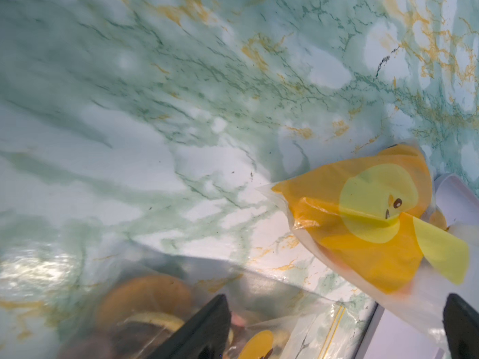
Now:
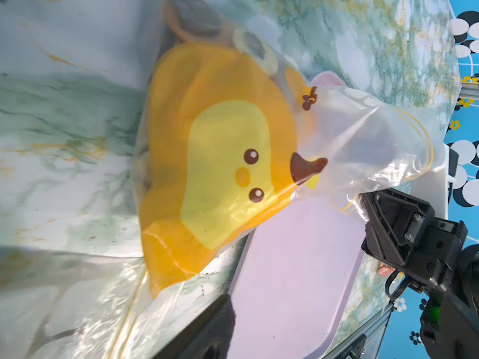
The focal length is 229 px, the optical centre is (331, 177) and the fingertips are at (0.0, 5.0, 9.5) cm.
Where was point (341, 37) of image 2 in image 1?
[466, 146]
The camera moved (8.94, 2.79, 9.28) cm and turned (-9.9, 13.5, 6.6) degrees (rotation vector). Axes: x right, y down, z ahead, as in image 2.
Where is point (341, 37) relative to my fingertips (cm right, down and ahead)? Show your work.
Match in image 1: (466, 146)
Lens distortion: small, but non-square pixels can throw off triangulation
Depth ≈ 25.1 cm
Right of the camera ≈ 1.1 cm
Down from the camera ≈ -14.3 cm
Offset = (right, down, depth) - fingertips = (1.1, -14.3, 25.1) - (0.0, 5.0, 9.5) = (1.1, -19.3, 15.6) cm
Between the fingers? no
